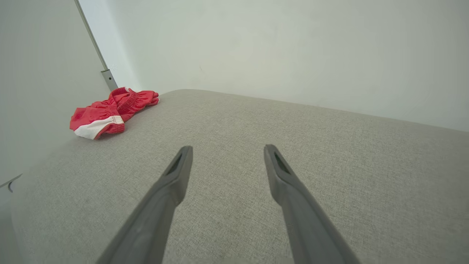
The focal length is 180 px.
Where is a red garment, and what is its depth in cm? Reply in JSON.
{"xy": [100, 118], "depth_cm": 35.8}
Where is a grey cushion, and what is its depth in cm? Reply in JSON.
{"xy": [380, 167], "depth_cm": 20.6}
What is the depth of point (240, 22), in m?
0.537
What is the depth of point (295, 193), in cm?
8.0
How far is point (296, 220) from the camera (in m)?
0.072
